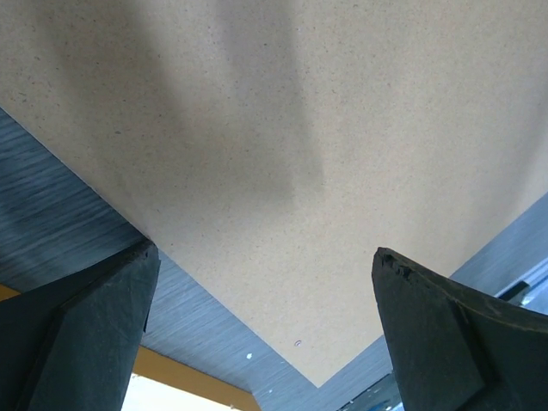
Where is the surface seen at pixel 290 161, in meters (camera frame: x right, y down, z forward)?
(0.007, -0.019, 0.162)

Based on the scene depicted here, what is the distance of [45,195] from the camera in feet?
0.381

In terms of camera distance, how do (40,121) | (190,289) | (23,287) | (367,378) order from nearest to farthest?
(40,121)
(23,287)
(190,289)
(367,378)

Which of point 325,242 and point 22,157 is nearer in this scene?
point 22,157

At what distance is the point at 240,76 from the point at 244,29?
15 mm

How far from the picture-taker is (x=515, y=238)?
0.375m

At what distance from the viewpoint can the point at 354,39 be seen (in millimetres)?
145

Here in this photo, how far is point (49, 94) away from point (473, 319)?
0.120 meters

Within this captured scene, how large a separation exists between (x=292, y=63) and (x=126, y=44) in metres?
0.059

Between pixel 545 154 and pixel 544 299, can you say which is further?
pixel 544 299

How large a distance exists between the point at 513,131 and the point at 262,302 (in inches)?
7.95

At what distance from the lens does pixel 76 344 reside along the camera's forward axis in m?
0.088

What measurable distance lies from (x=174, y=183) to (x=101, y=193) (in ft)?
0.083

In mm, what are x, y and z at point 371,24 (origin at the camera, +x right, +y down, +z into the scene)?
(38, -71, 145)

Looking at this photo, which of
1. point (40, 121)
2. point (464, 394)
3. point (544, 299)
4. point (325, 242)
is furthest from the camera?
point (544, 299)

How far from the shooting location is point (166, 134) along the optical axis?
12.6cm

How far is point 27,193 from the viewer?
0.113 metres

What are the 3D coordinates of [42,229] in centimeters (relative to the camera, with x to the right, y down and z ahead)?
(-7.7, 0.8, 12.2)

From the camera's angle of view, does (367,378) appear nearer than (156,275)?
No

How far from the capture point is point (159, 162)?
130mm

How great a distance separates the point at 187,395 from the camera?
0.200 m

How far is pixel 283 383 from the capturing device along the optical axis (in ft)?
0.915

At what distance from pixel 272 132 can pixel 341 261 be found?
0.109m
